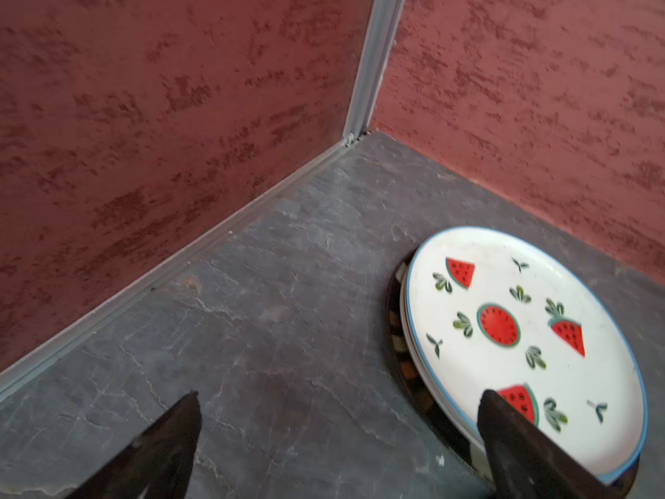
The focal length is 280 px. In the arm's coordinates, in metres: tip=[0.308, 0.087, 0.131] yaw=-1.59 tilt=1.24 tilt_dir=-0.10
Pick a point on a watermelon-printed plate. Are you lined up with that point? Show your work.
Watermelon-printed plate: pixel (505, 366)
Going straight down, the gripper lands at: (295, 466)
Gap right in the picture ≈ 0.162 m
Gap up in the picture ≈ 0.062 m
Picture right, in the arm's axes = (cos(yaw), sin(yaw)) = (cos(-1.59), sin(-1.59)) = (-0.019, -1.000)
Picture up, in the arm's axes = (-sin(yaw), cos(yaw)) = (1.000, -0.019)
Move = gap right × picture right + gap up × picture up = 0.162 × (-0.019, -1.000) + 0.062 × (1.000, -0.019) = (0.059, -0.163) m
Goal = tip + move = (0.308, 0.087) + (0.059, -0.163) = (0.367, -0.076) m
Distance to move = √(0.059² + (-0.163)²) = 0.173 m
Lined up (within 0.02 m)? 0.173 ≥ 0.02, so no
